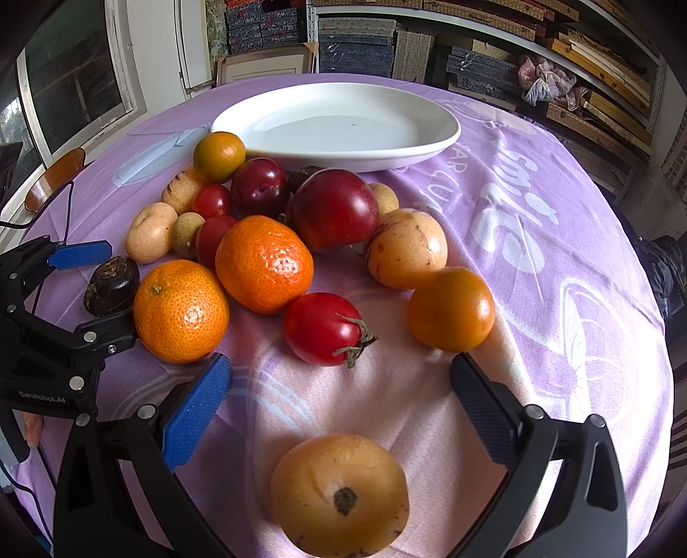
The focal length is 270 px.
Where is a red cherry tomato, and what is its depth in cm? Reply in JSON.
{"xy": [325, 330], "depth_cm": 9.8}
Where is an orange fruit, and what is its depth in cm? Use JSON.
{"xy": [180, 303], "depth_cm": 9.2}
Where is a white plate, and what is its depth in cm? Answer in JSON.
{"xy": [354, 126], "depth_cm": 25.6}
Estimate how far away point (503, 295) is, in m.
0.138
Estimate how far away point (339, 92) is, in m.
0.303
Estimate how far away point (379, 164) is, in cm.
17.6
